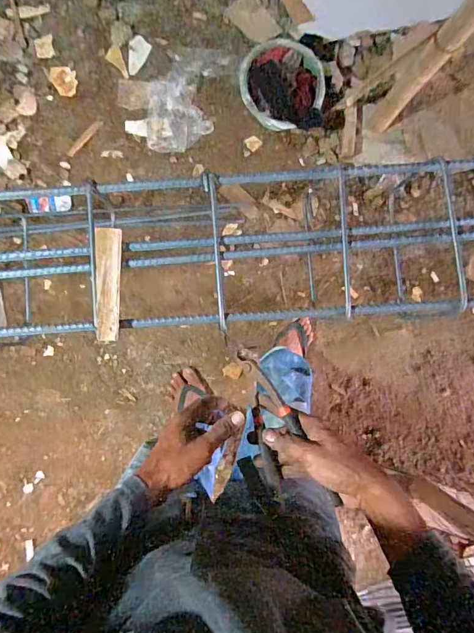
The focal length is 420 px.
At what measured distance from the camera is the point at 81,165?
132.1 cm

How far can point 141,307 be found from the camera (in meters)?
1.259

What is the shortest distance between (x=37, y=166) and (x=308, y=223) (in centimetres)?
87.4

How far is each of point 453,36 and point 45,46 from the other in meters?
1.208

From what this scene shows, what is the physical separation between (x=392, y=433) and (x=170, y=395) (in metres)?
0.690

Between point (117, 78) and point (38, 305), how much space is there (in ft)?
2.544

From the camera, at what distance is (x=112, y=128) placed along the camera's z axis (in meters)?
1.340

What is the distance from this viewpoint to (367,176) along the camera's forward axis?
4.464ft

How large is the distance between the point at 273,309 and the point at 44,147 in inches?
35.21

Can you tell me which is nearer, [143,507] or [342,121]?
[143,507]

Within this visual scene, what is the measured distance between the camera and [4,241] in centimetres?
127.7

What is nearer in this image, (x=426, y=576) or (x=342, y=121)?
(x=426, y=576)

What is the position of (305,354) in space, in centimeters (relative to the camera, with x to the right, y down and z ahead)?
(20.1, 11.0, 122.5)

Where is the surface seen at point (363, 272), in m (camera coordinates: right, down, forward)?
(0.408, -0.141, 1.350)

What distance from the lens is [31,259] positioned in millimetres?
1297

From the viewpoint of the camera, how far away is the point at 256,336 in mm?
1289

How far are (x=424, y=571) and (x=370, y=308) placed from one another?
96.7cm

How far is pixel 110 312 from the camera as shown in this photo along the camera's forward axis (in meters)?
0.530

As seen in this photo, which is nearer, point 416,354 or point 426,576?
point 426,576

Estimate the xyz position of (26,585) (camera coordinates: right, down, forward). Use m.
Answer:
(-0.180, 0.230, 0.360)

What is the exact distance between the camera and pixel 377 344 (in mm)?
1300
